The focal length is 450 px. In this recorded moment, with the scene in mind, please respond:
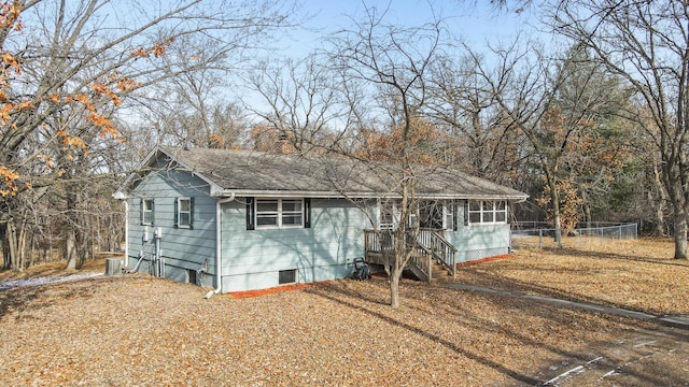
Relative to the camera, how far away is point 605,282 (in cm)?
1277

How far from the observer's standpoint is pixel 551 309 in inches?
391

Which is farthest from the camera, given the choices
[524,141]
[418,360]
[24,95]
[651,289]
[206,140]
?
[206,140]

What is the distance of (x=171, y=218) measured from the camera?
14250 mm

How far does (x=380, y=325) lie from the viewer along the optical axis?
28.3 feet

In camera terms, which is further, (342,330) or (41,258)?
(41,258)

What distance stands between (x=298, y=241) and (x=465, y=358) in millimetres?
7170

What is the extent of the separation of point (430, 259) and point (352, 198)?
9.64 ft

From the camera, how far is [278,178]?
43.3 feet

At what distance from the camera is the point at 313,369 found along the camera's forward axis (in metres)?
6.37

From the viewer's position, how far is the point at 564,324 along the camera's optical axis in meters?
8.82

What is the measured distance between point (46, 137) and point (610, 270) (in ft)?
53.6

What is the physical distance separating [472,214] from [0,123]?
15871 millimetres

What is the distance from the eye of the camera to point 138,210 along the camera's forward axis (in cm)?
1628

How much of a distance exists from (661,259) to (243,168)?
1634cm

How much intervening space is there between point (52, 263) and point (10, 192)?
23437 mm

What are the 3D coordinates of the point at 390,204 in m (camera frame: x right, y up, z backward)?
(1.41, -0.35, -13.91)

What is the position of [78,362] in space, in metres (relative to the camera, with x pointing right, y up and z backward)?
(-3.78, -2.41, -6.41)

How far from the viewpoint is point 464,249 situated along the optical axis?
57.8 feet

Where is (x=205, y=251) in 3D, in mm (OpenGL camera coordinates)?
(-3813, -1575, -12367)

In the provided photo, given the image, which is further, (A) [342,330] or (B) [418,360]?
(A) [342,330]

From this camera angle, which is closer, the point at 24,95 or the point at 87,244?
the point at 24,95

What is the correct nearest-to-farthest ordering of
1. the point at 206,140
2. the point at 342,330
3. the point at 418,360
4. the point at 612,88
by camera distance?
the point at 418,360
the point at 342,330
the point at 612,88
the point at 206,140
